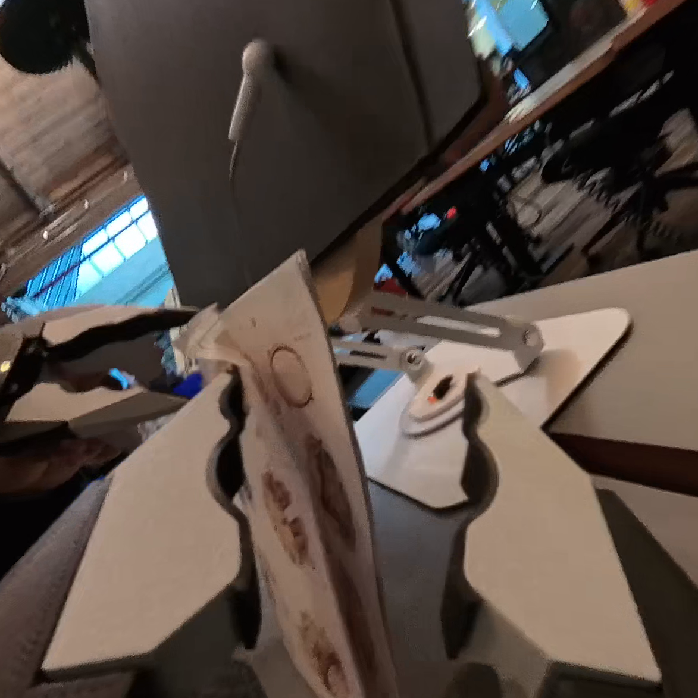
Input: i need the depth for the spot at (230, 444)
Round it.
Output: 4 inches
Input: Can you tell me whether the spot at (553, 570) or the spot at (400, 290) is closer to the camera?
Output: the spot at (553, 570)
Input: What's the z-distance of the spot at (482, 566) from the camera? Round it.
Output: 3 inches
